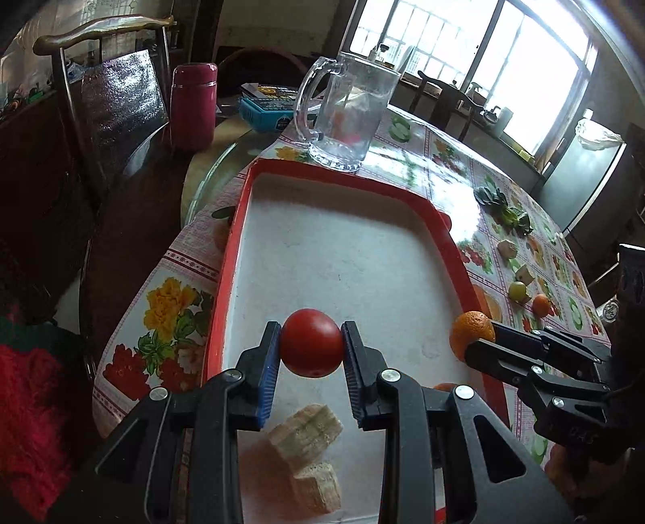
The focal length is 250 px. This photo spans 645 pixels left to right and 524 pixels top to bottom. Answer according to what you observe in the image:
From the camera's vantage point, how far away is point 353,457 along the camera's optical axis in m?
0.115

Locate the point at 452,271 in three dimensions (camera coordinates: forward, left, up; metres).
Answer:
(0.219, -0.142, -0.007)

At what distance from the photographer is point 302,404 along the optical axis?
0.428 feet

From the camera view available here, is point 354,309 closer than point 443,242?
Yes

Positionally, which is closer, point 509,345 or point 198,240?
point 509,345

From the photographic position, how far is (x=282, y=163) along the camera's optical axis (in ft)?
0.756

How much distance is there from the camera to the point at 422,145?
416 mm

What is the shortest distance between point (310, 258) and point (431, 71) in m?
1.787

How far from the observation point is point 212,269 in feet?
0.564

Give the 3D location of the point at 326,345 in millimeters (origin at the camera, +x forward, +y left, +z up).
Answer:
(104, -7, -35)

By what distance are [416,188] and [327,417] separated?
1.113 feet

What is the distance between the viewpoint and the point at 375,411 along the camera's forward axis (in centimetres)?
6.7

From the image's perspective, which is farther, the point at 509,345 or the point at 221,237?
the point at 221,237

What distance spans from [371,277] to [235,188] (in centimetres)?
15.8

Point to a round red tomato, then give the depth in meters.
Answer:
(311, 342), 0.104 meters

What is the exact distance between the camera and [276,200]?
230 mm

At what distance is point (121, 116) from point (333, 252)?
52.8 cm

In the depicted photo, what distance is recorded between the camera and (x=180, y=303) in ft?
0.496
